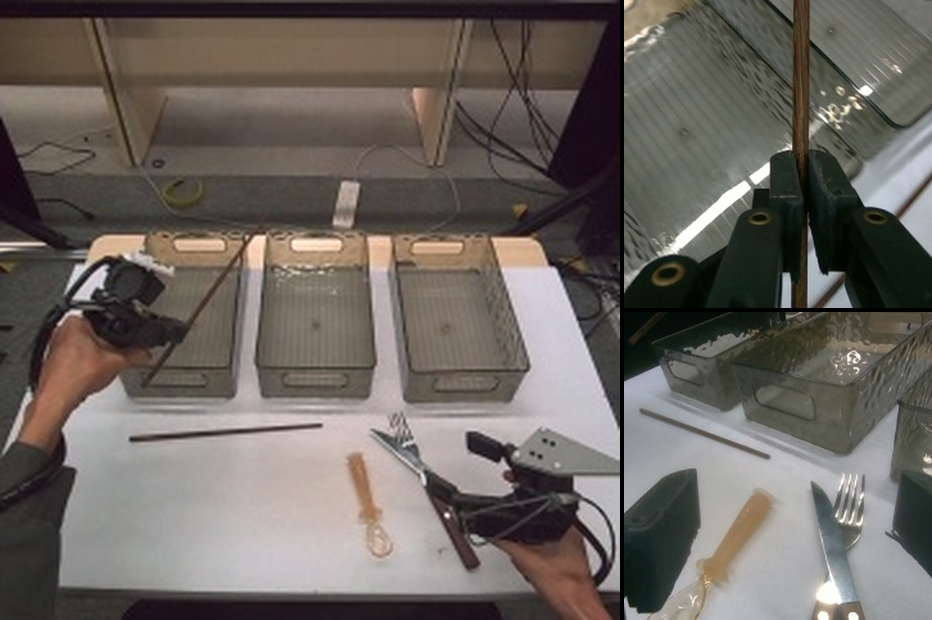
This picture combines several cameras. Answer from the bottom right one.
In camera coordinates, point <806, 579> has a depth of 19.3 cm.
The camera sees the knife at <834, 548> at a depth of 19.8 cm.
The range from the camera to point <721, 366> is 34.5 cm.
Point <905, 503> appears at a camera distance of 9.2 cm.
